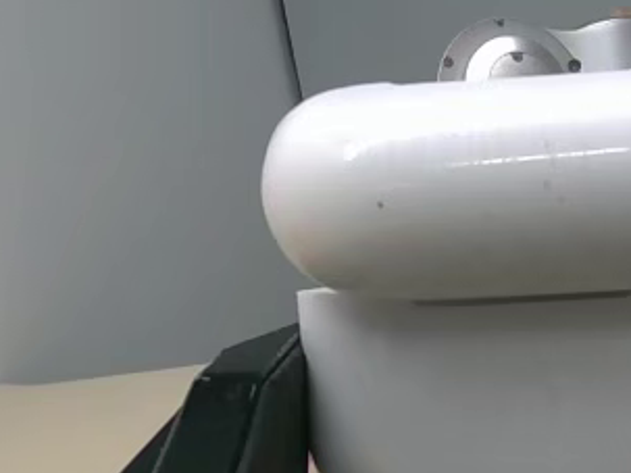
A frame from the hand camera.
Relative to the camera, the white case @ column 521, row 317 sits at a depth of 8.4 cm.
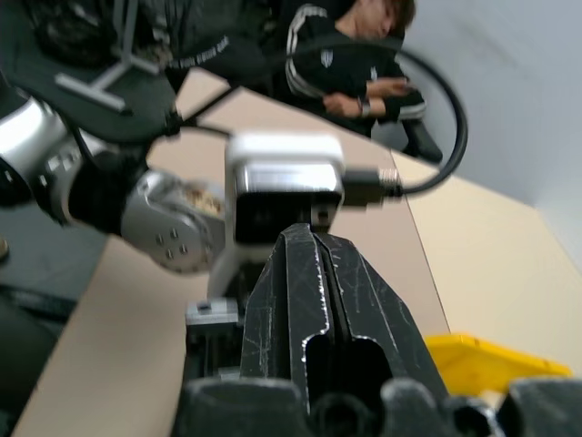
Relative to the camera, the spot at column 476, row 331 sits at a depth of 44.1 cm.
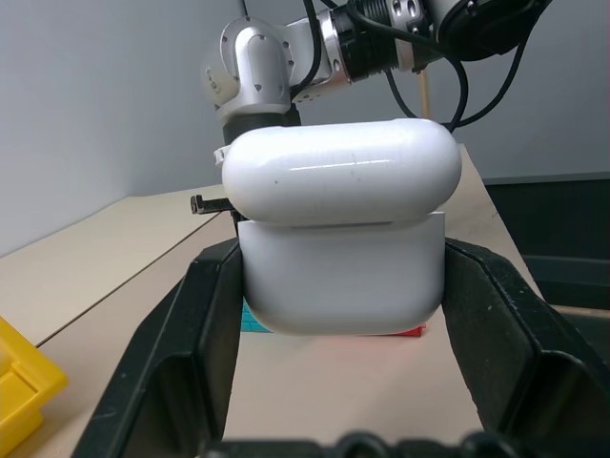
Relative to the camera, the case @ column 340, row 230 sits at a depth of 8.5 cm.
